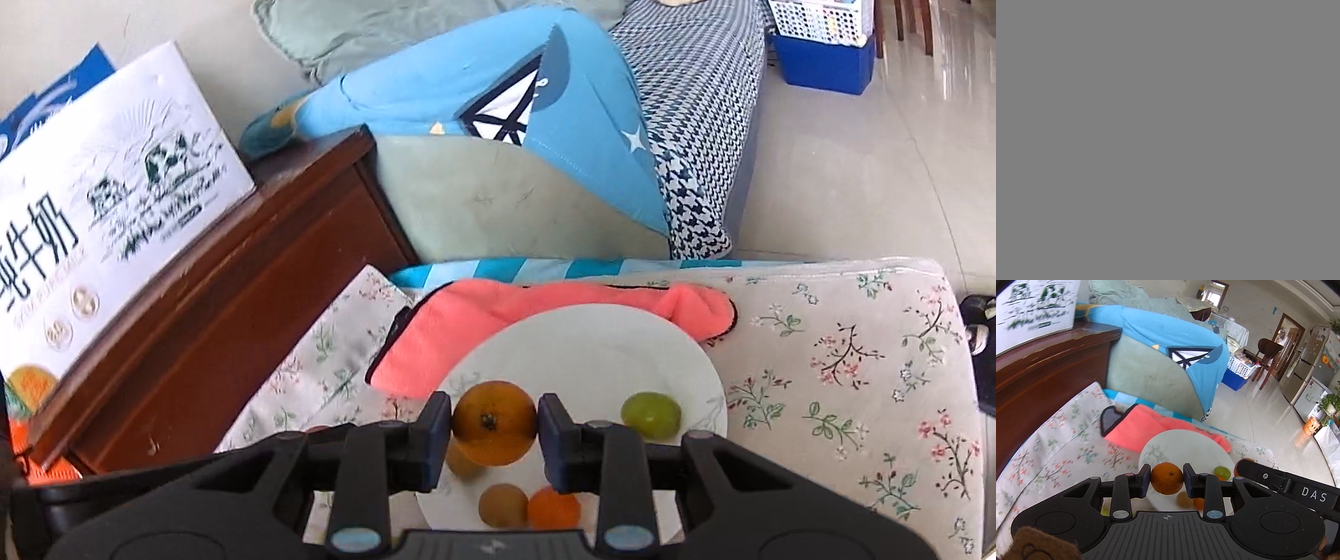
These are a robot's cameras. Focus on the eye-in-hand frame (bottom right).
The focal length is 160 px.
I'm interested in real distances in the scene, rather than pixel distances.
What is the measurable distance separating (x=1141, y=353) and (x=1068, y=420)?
0.249 meters

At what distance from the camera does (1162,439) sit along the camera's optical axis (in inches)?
12.58

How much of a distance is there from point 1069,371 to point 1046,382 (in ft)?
0.207

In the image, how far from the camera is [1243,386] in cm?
195.7

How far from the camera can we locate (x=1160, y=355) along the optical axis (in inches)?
14.88

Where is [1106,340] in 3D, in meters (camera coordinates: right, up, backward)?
(-0.147, 0.210, -0.321)

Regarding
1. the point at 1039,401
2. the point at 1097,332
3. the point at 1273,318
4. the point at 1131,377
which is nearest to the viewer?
the point at 1039,401

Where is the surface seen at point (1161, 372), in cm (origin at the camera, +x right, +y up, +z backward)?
(-2.0, 15.0, -40.6)

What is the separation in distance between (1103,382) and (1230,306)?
465.1 cm

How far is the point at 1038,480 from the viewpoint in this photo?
19.3 centimetres

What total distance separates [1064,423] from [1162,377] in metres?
0.269

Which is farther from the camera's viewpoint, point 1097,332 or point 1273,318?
point 1273,318

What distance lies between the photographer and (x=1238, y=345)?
143.5cm

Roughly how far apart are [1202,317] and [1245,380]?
978mm

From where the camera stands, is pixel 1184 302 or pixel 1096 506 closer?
pixel 1096 506

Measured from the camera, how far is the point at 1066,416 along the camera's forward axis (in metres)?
0.277

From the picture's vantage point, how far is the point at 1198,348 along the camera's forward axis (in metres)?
0.343

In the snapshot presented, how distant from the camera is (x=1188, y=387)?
1.343 feet

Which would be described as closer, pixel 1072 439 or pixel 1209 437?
pixel 1072 439

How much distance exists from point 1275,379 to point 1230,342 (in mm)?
3136

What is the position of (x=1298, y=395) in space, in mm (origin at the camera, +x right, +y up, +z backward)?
(2387, 616, -2198)

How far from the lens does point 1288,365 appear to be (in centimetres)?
315.6

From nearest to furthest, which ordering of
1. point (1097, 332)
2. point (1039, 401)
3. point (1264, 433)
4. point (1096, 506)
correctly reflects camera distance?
point (1096, 506), point (1039, 401), point (1097, 332), point (1264, 433)
